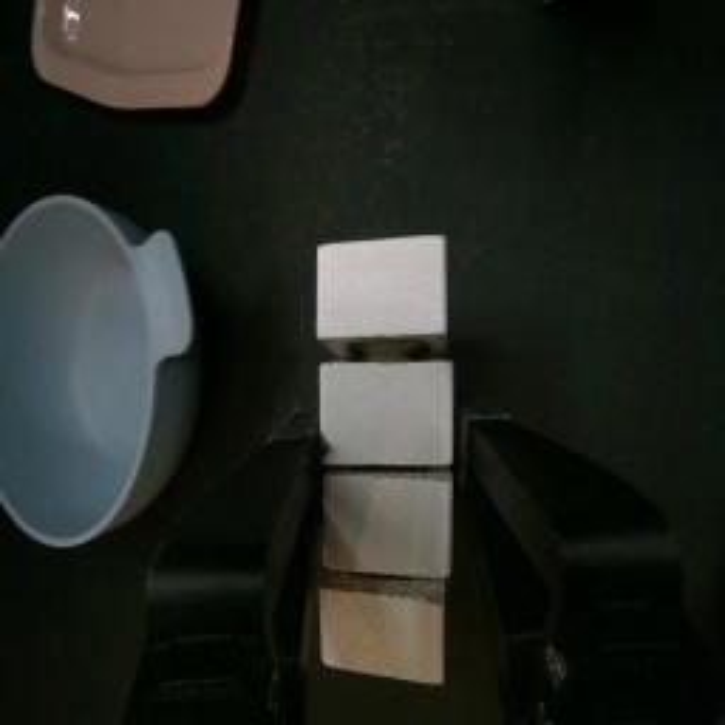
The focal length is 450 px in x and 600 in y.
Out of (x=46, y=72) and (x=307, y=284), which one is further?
(x=46, y=72)

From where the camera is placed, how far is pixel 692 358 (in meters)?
0.153

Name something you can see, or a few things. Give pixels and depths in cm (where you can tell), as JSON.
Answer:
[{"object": "white blocks", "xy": [386, 412]}, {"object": "plate", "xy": [137, 46], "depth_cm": 24.2}]

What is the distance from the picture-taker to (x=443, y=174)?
0.609ft

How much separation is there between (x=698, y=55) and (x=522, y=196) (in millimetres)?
67

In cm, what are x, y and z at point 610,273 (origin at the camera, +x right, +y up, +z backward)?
(9.1, 2.4, -16.3)

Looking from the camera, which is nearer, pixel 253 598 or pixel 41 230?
pixel 253 598

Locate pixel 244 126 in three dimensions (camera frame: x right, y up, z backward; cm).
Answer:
(-6.0, 8.8, -22.1)

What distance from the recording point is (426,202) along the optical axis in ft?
0.617

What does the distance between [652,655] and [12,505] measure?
9.88 inches

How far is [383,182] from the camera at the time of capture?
7.66 inches

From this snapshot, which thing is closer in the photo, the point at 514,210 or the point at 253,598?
the point at 253,598

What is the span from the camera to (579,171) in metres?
0.167

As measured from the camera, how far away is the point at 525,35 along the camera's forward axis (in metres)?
0.176

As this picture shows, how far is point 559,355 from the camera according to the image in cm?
16.8

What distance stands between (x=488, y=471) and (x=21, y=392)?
0.790 ft

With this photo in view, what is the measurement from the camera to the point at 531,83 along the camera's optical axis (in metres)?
0.174

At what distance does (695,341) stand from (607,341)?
2.7cm
